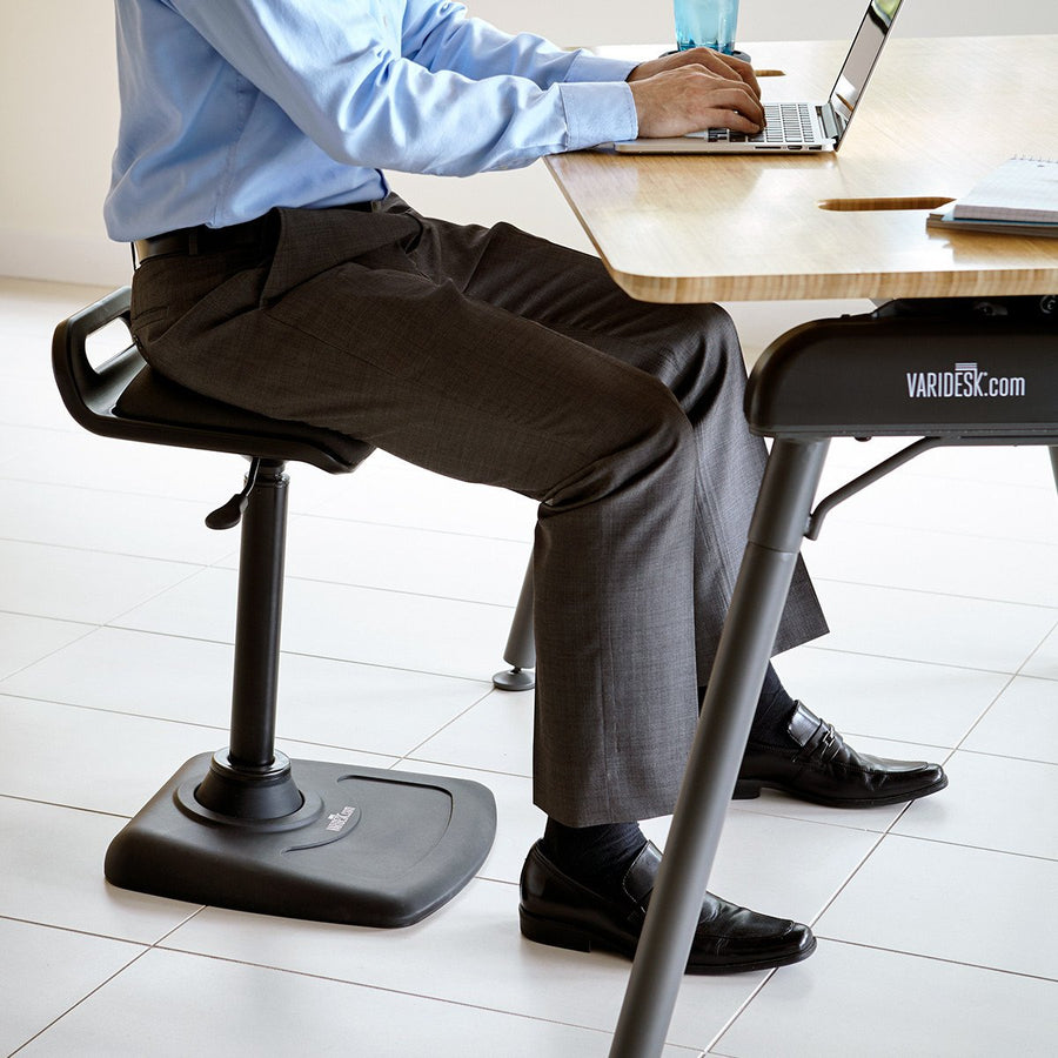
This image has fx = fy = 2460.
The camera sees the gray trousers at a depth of 8 ft.
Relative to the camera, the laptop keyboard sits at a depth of 9 ft.
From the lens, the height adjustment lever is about 8 ft away.
